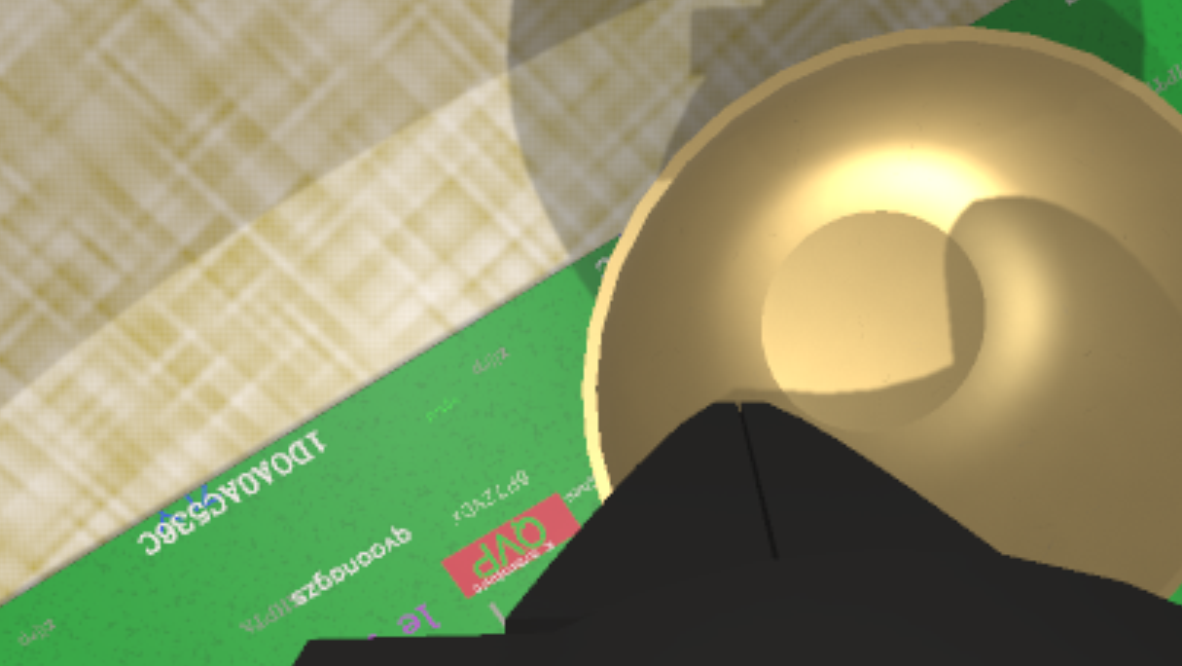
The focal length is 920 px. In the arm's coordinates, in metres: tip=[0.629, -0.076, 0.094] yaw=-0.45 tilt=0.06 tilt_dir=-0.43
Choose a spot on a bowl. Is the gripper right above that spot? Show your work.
Bowl: pixel (958, 296)
Going straight down, the gripper lands at: (690, 285)
Offset right in the image ≈ 0.078 m
Offset up in the image ≈ -0.009 m
Image right, in the arm's axes = (cos(yaw), sin(yaw)) = (cos(-0.45), sin(-0.45)) = (0.900, -0.435)
Image up, in the arm's axes = (-sin(yaw), cos(yaw)) = (0.435, 0.900)
Move = offset right × image right + offset up × image up = 0.078 × (0.900, -0.435) + (-0.009) × (0.435, 0.900) = (0.066, -0.042) m
New position = tip + move = (0.629, -0.076) + (0.066, -0.042) = (0.695, -0.118) m
Distance to move = √(0.066² + (-0.042)²) = 0.078 m
Lined up (within 0.02 m)? 0.078 ≥ 0.02, so no
